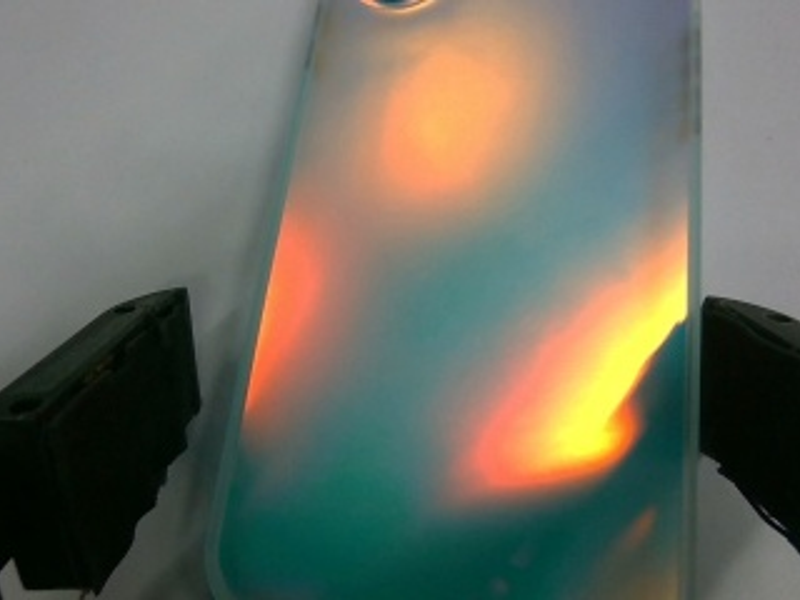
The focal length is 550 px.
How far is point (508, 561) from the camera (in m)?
0.077
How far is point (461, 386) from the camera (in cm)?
9.4
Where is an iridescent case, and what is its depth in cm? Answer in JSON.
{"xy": [458, 466], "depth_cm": 8.1}
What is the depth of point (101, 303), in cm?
9.9
